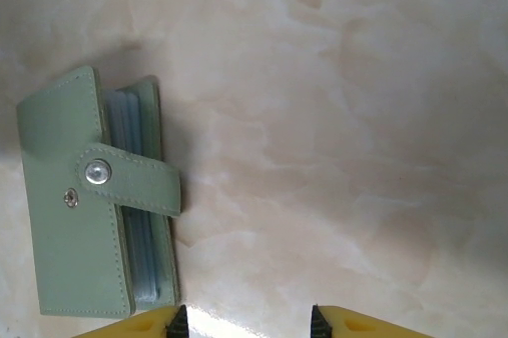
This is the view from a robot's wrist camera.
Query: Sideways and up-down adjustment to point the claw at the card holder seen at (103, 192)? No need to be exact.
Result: left 56 mm, up 1 mm
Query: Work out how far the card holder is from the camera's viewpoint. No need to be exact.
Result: around 151 mm
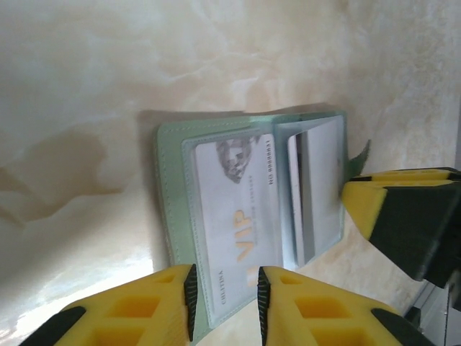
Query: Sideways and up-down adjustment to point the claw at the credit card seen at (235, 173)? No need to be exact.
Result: right 4 mm, up 10 mm
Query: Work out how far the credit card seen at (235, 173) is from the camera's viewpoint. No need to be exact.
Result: around 142 mm
